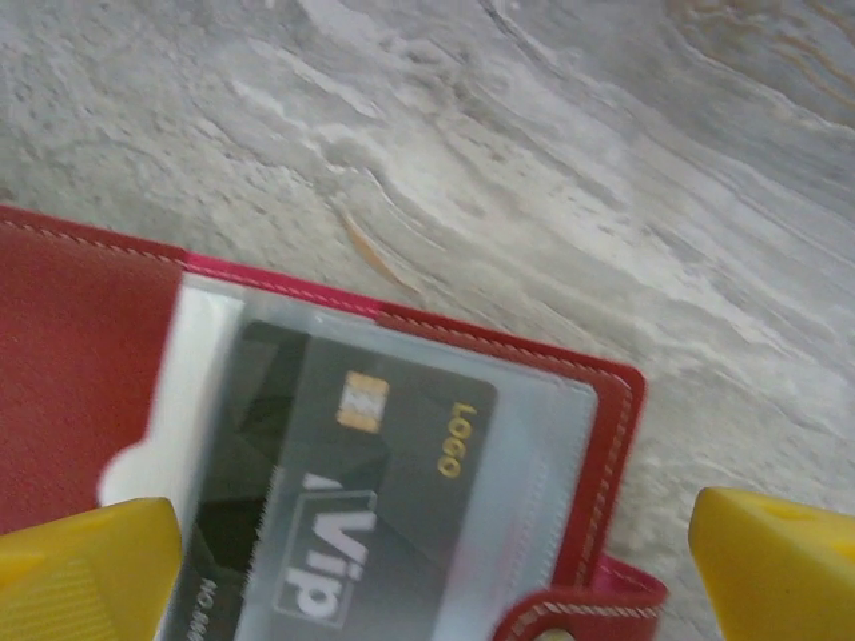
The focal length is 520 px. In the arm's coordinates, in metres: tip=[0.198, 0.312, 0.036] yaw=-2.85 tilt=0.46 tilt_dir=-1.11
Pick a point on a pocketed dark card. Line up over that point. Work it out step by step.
Pocketed dark card: pixel (361, 481)
Where the gripper would land: (440, 494)
Error right in the picture ~ -0.017 m
Error up in the picture ~ 0.003 m
Picture right, in the arm's axes = (cos(yaw), sin(yaw)) = (cos(-2.85), sin(-2.85)) = (-0.958, -0.287)
Picture up, in the arm's axes = (-sin(yaw), cos(yaw)) = (0.287, -0.958)
Move = error right * picture right + error up * picture up = -0.017 * (-0.958, -0.287) + 0.003 * (0.287, -0.958) = (0.017, 0.002) m
Goal = tip + move = (0.198, 0.312) + (0.017, 0.002) = (0.215, 0.314) m
Distance to move = sqrt(0.017**2 + 0.002**2) = 0.017 m
Lined up before moving (within 0.02 m)? 0.017 < 0.02, so yes
